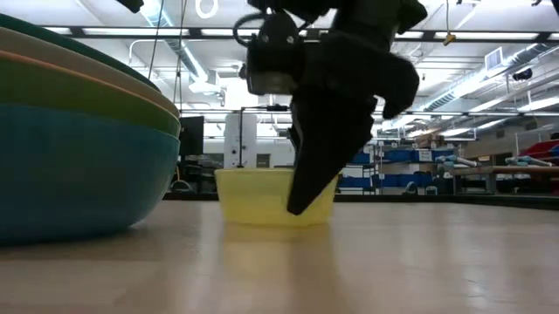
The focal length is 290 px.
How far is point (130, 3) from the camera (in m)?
0.405
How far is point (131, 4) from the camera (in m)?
0.406
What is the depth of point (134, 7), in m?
0.409
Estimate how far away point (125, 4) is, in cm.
40.2
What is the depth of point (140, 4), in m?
0.378
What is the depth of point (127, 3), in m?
0.403
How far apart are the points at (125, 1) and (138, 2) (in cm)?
4.3
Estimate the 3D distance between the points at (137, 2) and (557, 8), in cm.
54.1
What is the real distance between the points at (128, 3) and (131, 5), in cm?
0.4
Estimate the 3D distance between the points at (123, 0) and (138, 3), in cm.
4.4
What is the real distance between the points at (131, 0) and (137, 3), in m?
0.008
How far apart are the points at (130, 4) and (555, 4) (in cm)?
56.4
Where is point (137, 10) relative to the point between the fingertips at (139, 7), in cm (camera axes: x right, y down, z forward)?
-1.0, -0.4, 1.4
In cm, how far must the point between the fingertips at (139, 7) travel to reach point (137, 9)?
1.8
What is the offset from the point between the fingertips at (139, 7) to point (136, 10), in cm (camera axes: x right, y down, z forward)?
-1.1, -0.3, 1.4
